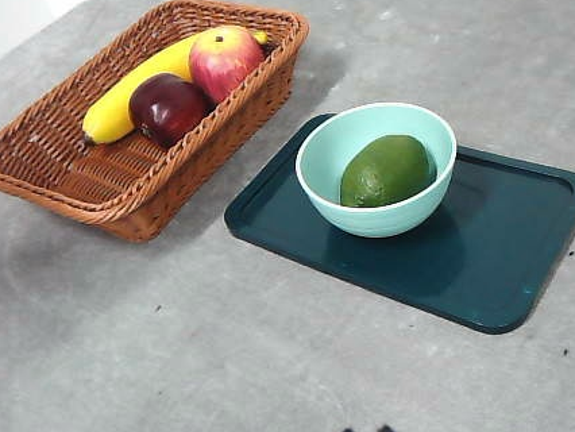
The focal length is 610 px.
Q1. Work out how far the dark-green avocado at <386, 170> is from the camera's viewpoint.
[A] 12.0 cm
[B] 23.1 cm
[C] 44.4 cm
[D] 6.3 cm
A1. C

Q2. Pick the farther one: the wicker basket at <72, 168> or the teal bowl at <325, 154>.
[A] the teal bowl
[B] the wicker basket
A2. B

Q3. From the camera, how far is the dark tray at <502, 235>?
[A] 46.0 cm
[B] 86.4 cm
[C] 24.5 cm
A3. A

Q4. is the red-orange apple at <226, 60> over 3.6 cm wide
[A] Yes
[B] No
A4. A

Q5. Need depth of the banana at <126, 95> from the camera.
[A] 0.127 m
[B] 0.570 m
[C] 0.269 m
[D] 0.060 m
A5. B

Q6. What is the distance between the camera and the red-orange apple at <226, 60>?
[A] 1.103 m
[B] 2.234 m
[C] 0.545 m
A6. C

